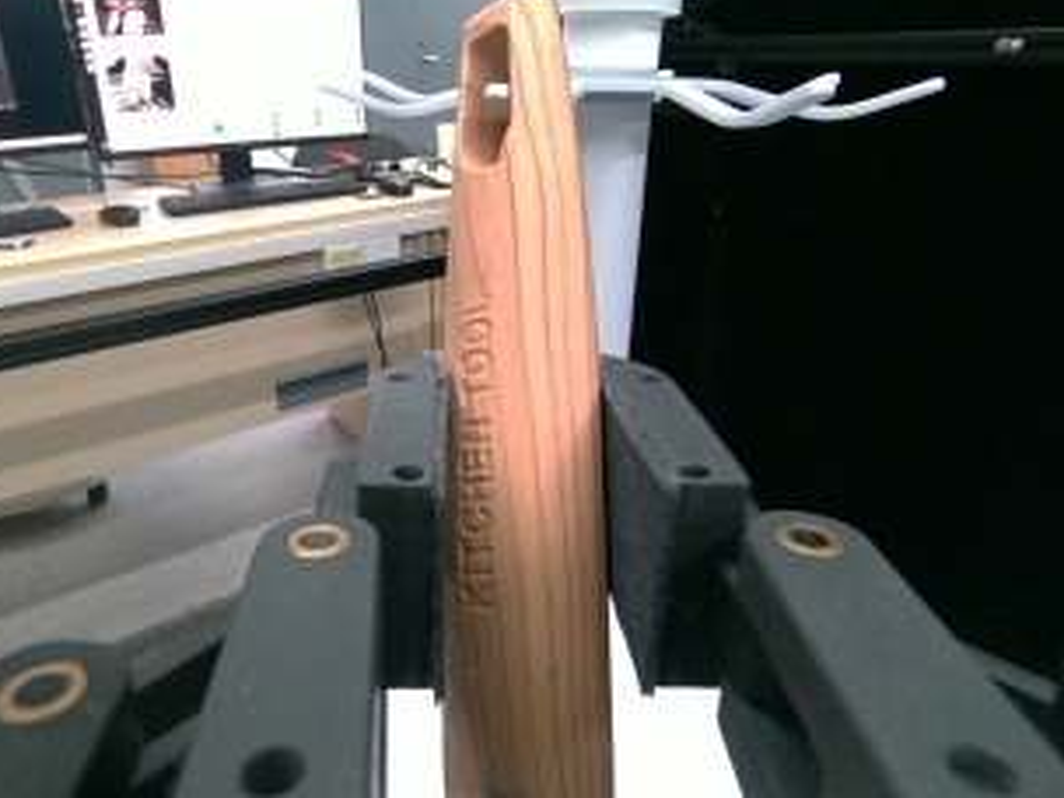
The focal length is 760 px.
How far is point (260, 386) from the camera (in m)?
1.65
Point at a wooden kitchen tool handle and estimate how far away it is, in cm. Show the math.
Position in the image: (519, 393)
Edges: (453, 393), (600, 393)
Span in pixels = 600 - 453 = 147 px
Physical span: about 1.8 cm
Depth = focal length * physical span / span in pixels = 760 * 1.8 / 147 = 9.3 cm
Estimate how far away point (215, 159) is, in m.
1.92
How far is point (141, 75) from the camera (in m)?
1.67
